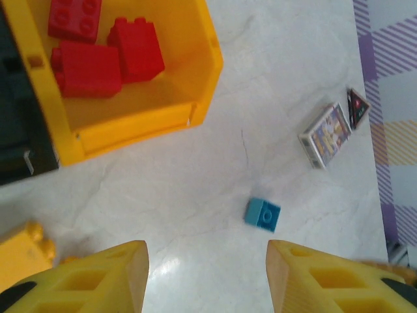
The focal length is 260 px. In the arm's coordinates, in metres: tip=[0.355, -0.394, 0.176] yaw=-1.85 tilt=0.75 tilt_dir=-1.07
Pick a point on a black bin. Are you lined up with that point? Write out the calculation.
Black bin: at (15, 130)
Spot straight below the gripper: (107, 206)
Offset right in the image: about -0.062 m
Offset up in the image: about 0.053 m
Image right, in the arm's axes = (cos(yaw), sin(yaw)) = (cos(-1.85), sin(-1.85)) = (-0.276, -0.961)
Image up, in the arm's axes = (-sin(yaw), cos(yaw)) = (0.961, -0.276)
Move = offset right * image right + offset up * image up = -0.062 * (-0.276, -0.961) + 0.053 * (0.961, -0.276) = (0.068, 0.045) m
New position = tip + move = (0.355, -0.394) + (0.068, 0.045) = (0.423, -0.349) m
Distance to move = sqrt(0.068^2 + 0.045^2) = 0.082 m
Lined up (within 0.02 m)? 0.082 >= 0.02, so no
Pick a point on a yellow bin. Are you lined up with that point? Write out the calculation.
Yellow bin: at (140, 120)
Spot straight below the gripper: (107, 206)
Offset right in the image: about 0.012 m
Offset up in the image: about 0.067 m
Image right, in the arm's axes = (cos(yaw), sin(yaw)) = (cos(-1.85), sin(-1.85)) = (-0.276, -0.961)
Image up, in the arm's axes = (-sin(yaw), cos(yaw)) = (0.961, -0.276)
Move = offset right * image right + offset up * image up = 0.012 * (-0.276, -0.961) + 0.067 * (0.961, -0.276) = (0.061, -0.030) m
New position = tip + move = (0.355, -0.394) + (0.061, -0.030) = (0.416, -0.424) m
Distance to move = sqrt(0.061^2 + (-0.030)^2) = 0.068 m
Lined up (within 0.02 m)? 0.068 >= 0.02, so no
